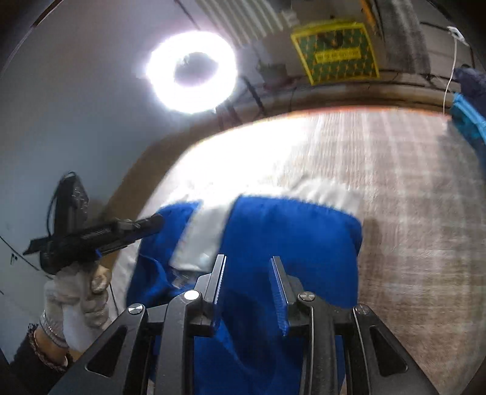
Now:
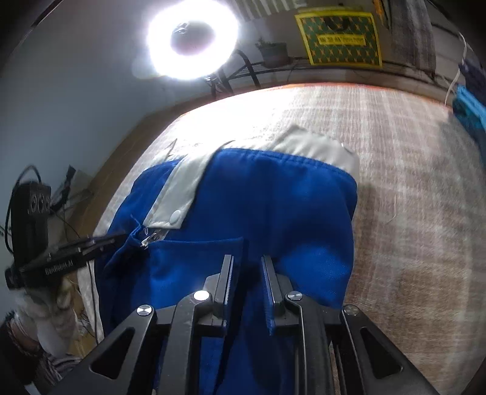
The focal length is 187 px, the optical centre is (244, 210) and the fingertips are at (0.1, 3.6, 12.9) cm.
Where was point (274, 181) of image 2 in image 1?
[289, 224]
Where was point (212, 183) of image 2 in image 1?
[234, 228]
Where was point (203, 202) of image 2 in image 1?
[226, 245]
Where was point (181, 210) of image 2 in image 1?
[208, 255]
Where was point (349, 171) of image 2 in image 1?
[355, 214]
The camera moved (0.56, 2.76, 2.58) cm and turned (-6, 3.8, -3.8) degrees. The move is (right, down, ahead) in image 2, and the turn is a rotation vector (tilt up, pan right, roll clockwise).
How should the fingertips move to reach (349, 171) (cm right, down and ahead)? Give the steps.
In image 1: (355, 214)
Lens distortion: too large to triangulate
Depth by eye ~ 13.0 cm
Right of the camera ~ 8.4 cm
Down from the camera ~ -3.1 cm
From the fingertips = (right, down, depth) - fingertips = (8.4, -3.1, 13.0) - (0.1, 3.6, 12.9) = (8.3, -6.7, 0.1) cm
Between the fingers? no
